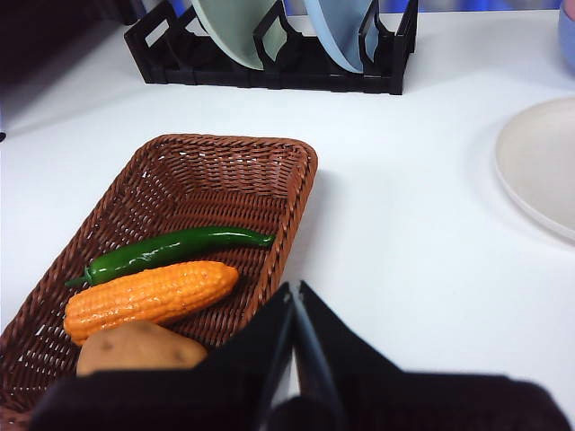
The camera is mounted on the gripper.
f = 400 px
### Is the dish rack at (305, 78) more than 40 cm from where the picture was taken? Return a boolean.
true

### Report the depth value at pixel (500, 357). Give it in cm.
30.3

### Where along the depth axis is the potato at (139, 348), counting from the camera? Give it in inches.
10.6

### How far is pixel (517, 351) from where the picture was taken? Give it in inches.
12.0

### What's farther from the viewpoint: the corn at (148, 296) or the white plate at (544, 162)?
white plate

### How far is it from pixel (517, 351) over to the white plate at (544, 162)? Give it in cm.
20.8

